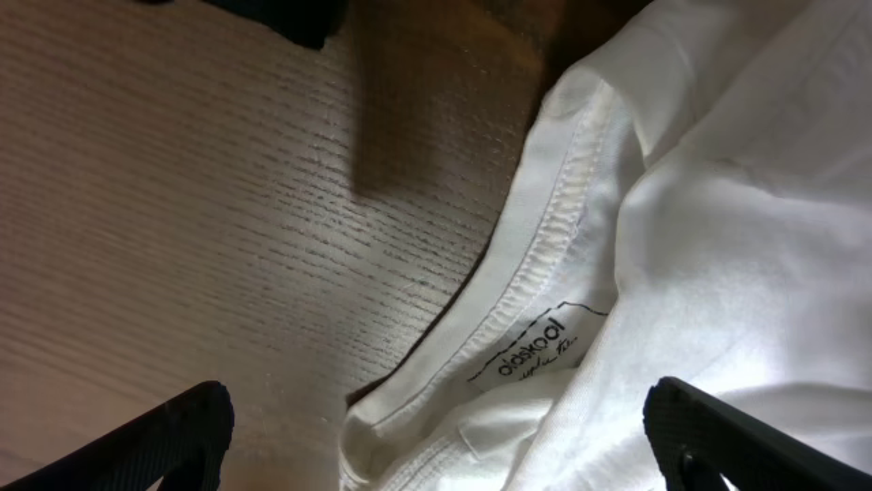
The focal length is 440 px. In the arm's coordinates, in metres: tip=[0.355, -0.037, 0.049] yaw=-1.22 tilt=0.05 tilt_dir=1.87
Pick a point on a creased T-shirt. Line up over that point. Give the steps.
Creased T-shirt: at (676, 265)
Spot straight below the gripper: (445, 268)
Offset right in the image ≈ 0.059 m
Offset up in the image ≈ 0.019 m
Image right, in the arm's axes = (cos(yaw), sin(yaw)) = (cos(-1.22), sin(-1.22)) = (0.344, -0.939)
Image up, in the arm's axes = (-sin(yaw), cos(yaw)) = (0.939, 0.344)
Move = offset right · image right + offset up · image up = 0.059 · (0.344, -0.939) + 0.019 · (0.939, 0.344) = (0.038, -0.049) m
Target = tip + move = (0.355, -0.037) + (0.038, -0.049) = (0.393, -0.086) m
Distance to move = √(0.038² + (-0.049)²) = 0.062 m
Lined up before the move (within 0.02 m)? 0.062 ≥ 0.02, so no
